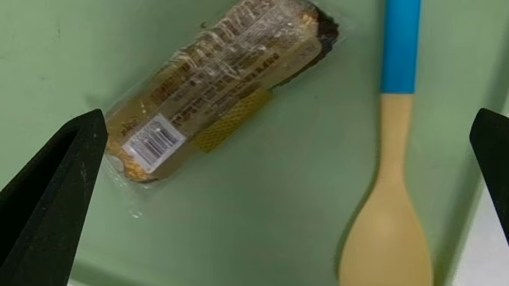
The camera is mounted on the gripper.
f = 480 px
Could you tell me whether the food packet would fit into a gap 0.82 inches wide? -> No.
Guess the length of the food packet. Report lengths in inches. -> 4.5
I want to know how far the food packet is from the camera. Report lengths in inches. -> 7.8
